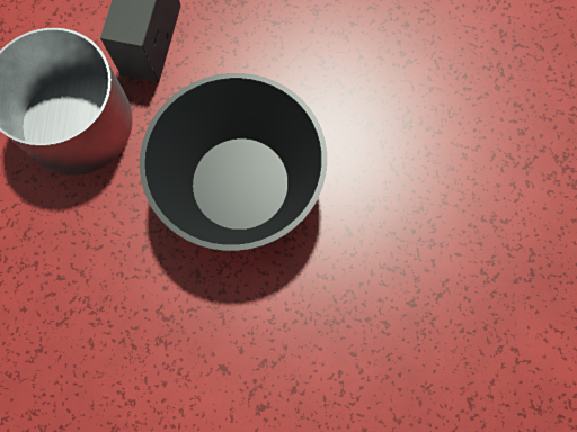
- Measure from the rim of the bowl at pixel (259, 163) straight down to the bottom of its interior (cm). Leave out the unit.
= 5.0
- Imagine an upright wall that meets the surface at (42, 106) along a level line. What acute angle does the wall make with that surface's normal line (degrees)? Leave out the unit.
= 0
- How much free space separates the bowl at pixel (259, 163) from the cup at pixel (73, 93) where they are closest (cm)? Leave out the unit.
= 2.9
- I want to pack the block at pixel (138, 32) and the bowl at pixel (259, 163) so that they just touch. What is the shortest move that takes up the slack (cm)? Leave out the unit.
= 4.2
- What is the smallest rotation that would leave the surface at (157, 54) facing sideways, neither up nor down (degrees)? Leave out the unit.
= 0
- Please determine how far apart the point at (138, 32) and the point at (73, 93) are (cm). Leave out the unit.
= 7.9
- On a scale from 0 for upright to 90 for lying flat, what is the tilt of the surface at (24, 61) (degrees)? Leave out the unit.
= 1
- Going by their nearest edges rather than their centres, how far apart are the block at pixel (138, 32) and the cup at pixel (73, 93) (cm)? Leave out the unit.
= 0.7
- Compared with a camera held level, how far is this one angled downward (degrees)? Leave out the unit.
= 75
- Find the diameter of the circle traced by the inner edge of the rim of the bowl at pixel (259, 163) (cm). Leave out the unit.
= 10.9
